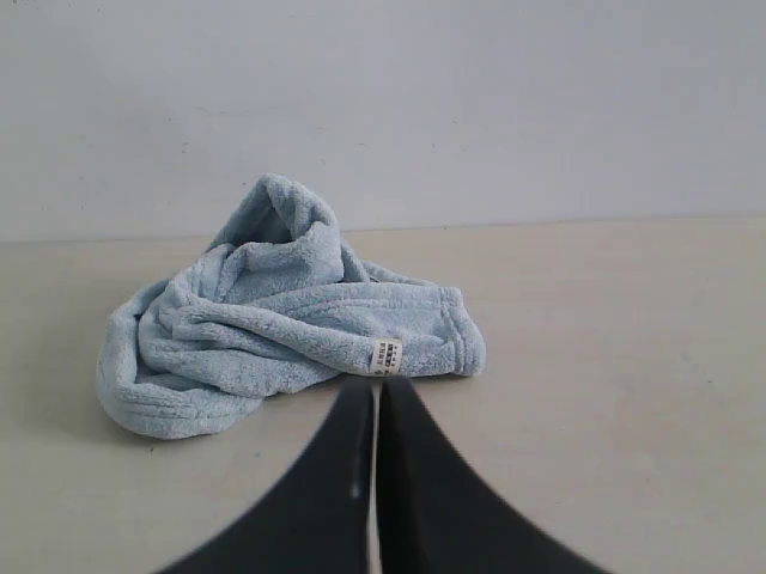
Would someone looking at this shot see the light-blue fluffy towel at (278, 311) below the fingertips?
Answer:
No.
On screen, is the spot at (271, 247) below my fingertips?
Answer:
No.
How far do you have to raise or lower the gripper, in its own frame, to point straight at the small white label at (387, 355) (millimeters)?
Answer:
The TCP, moving up or down in the gripper's frame to center on the small white label at (387, 355), needs to go 130mm down.
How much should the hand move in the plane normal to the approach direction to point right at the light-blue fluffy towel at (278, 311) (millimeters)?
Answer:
Move the gripper 71mm to the left and 109mm down.
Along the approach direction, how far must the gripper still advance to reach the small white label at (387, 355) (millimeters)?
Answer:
About 260mm along the axis.
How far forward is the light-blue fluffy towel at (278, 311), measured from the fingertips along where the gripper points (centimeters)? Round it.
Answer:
29cm in the pointing direction.
